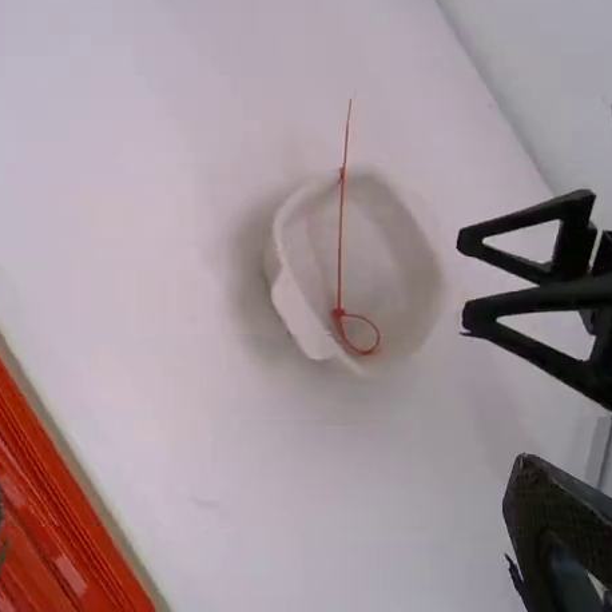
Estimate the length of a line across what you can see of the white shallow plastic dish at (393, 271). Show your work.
Real span ~ 14.8 cm
Edge pixels: (302, 186), (401, 358)
Span in pixels = sqrt((401 - 302)**2 + (358 - 186)**2) = 198 px
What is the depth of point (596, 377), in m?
0.237
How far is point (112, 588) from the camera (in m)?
0.239
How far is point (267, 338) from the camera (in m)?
0.364
